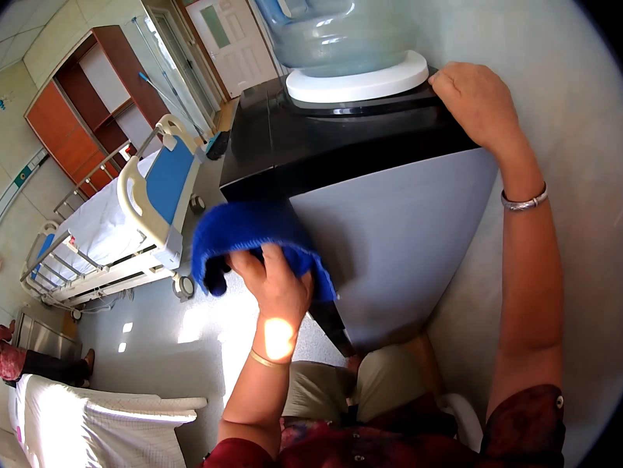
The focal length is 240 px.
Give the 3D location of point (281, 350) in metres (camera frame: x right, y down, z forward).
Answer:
(-0.034, 0.142, 0.267)

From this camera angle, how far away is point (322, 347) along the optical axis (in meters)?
1.025

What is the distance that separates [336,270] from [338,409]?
43.5cm

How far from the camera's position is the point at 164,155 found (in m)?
1.130

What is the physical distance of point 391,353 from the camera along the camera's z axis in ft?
1.764

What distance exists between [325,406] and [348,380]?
0.331 m

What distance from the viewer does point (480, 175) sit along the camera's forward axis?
21.8cm

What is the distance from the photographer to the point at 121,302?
4.832 feet

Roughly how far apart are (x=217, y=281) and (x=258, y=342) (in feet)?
0.317

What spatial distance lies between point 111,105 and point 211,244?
3.296 m

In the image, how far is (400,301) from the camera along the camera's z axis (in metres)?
0.467

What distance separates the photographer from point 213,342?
1130mm

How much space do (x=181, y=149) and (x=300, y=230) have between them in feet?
4.640

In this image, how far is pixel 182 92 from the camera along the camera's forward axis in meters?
2.301

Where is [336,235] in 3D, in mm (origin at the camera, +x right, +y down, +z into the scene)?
(27, 2, 258)

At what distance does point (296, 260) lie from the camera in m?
0.231

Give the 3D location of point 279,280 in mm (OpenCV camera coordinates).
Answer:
(-30, 44, 226)
